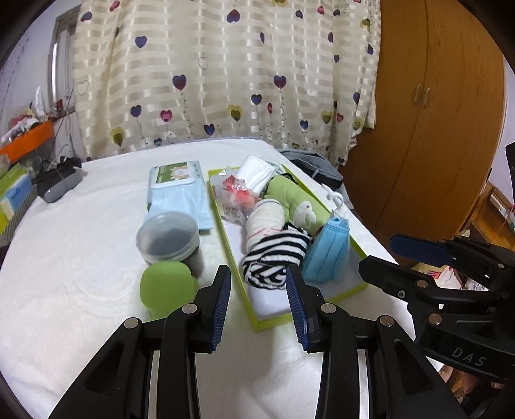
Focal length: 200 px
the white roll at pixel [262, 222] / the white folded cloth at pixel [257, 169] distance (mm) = 98
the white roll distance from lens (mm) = 227
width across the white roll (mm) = 60
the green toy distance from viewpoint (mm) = 261
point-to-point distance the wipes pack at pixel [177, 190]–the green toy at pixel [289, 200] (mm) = 148
